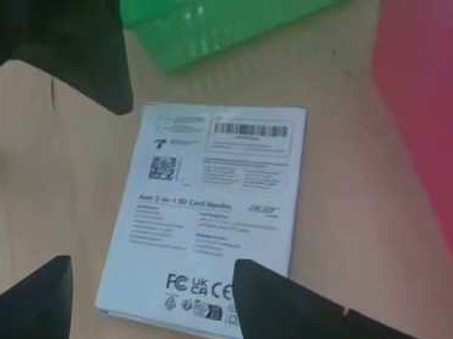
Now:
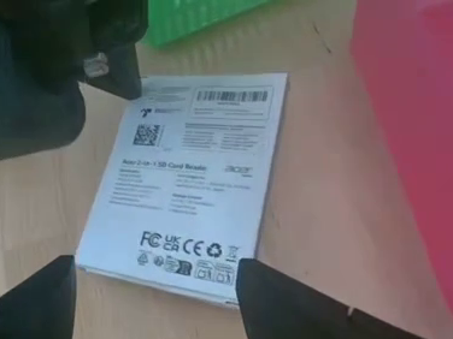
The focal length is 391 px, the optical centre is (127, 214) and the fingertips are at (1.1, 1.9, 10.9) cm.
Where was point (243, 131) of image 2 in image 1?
[265, 168]
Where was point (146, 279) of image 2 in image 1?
[173, 323]
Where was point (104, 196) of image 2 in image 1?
[122, 234]
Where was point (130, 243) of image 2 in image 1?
[155, 286]
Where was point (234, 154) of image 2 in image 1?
[257, 192]
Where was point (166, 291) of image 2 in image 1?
[195, 336]
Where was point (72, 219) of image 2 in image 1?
[92, 257]
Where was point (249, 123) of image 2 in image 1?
[271, 159]
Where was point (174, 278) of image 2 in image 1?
[204, 323]
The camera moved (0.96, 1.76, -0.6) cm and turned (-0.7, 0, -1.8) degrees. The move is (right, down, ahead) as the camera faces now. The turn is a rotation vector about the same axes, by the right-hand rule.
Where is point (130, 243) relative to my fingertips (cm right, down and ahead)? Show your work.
Same point in image 1: (155, 286)
Lens distortion: small
Corrected for the turn = (155, 286) rotated by (0.7, 0, 1.8) degrees = (153, 282)
Disparity in y = 282 - 243 = 39 px
Pixels from centre = 282 - 214 = 68 px
Depth = (focal length * move down - pixels from centre * move ahead) / disparity = (391 * 1.76 - 68 * (-0.6)) / 39 = (688.16 - (-40.8)) / 39 = 728.96 / 39 = 18.7 cm
Right of the camera = (x - centre x) * depth / focal length = (130 - 127) * 18.7 / 391 = 0.1 cm
Down from the camera = (y - centre y) * depth / focal length = (243 - 214) * 18.7 / 391 = 1.4 cm
From the fingertips = (right, down, depth) - fingertips = (0.1, 1.4, 18.7) - (1.1, 1.9, 10.9) = (-1.0, -0.5, 7.8) cm
Would closing now pinch that exact spot? no
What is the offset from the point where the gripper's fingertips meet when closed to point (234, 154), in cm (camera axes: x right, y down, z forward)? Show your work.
Same point in image 1: (257, 192)
Lens distortion: small
Corrected for the turn = (257, 192) rotated by (0.7, 0, 1.8) degrees = (258, 191)
Disparity in y = 191 - 154 = 37 px
Pixels from centre = 191 - 214 = -23 px
Depth = (focal length * move down - pixels from centre * move ahead) / disparity = (391 * 1.76 - (-23) * (-0.6)) / 37 = (688.16 - 13.8) / 37 = 674.36 / 37 = 18.2 cm
Right of the camera = (x - centre x) * depth / focal length = (234 - 127) * 18.2 / 391 = 5.0 cm
Down from the camera = (y - centre y) * depth / focal length = (154 - 214) * 18.2 / 391 = -2.8 cm
From the fingertips = (right, down, depth) - fingertips = (5.0, -2.8, 18.2) - (1.1, 1.9, 10.9) = (3.9, -4.7, 7.3) cm
Would closing now pinch that exact spot? no
